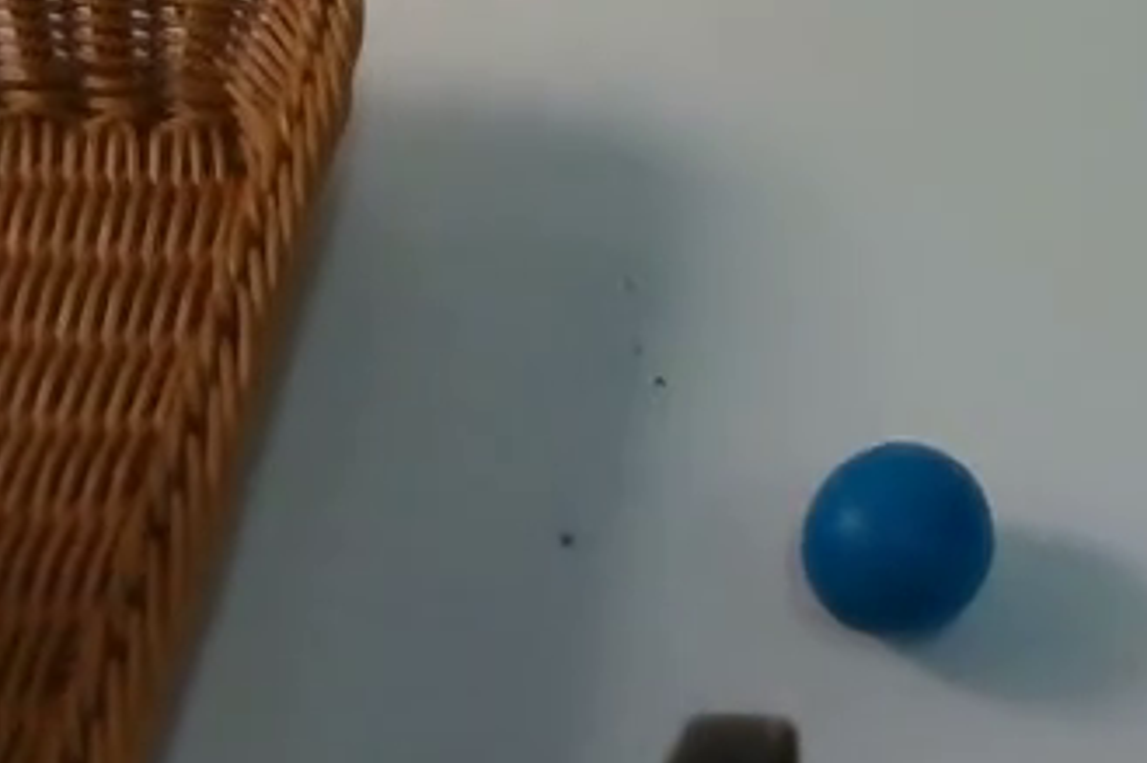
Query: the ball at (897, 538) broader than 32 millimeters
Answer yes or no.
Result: Yes
